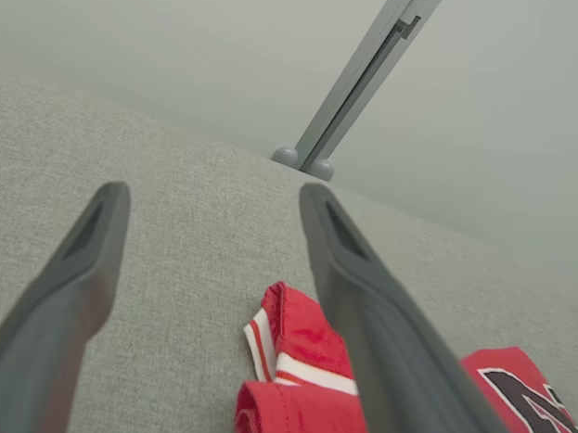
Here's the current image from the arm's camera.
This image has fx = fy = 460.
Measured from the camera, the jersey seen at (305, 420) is 20.1 cm away.
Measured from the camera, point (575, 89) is 72.6 cm away.
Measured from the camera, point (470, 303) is 40.2 cm away.
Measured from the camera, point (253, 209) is 35.7 cm away.
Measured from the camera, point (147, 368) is 21.7 cm away.
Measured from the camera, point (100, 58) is 63.0 cm away.
